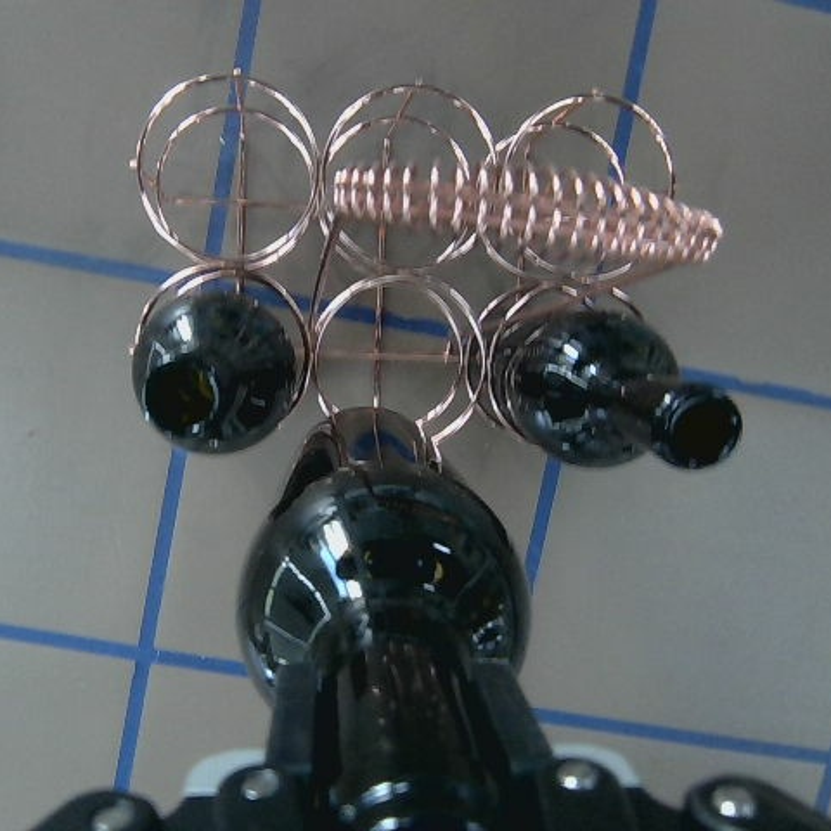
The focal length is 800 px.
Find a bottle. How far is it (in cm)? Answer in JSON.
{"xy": [586, 381], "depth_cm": 33.5}
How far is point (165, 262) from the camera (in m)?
0.49
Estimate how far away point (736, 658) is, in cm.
53.4
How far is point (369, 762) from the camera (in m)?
0.11
